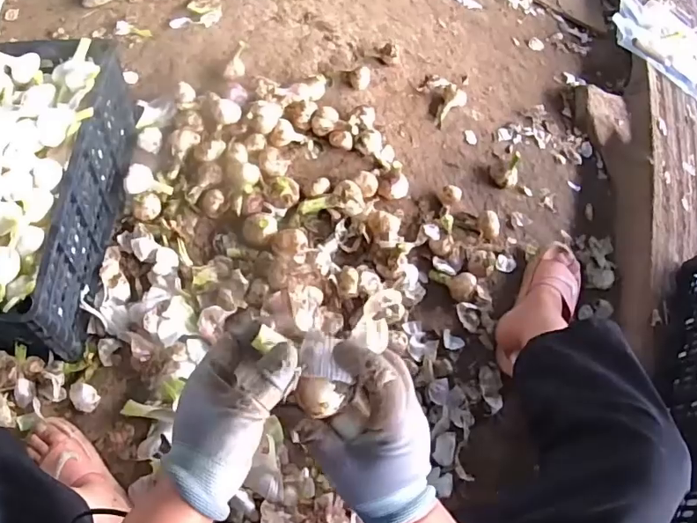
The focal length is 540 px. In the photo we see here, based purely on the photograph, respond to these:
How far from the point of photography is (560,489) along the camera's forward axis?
1.475 ft

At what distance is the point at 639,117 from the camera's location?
110.8cm

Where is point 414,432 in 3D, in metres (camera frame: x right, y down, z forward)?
(0.049, 0.120, 0.370)

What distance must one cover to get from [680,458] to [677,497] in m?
0.039

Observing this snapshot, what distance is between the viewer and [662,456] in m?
0.415

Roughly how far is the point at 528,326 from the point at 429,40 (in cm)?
71.5

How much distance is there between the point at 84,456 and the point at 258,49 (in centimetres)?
80.2

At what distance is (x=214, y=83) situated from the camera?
95.6 centimetres

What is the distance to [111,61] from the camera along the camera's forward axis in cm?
68.5

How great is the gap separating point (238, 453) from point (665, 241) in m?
0.964

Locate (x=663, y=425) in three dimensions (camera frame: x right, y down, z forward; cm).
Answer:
(31.3, 13.9, 44.5)

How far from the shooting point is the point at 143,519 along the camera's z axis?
306 millimetres

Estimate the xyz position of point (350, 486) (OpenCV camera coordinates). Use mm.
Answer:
(4, 152, 346)

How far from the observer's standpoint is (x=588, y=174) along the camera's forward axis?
110.8 centimetres

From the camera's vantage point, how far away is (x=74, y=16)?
3.259ft

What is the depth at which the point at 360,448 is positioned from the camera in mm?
358

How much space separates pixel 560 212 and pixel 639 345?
311mm
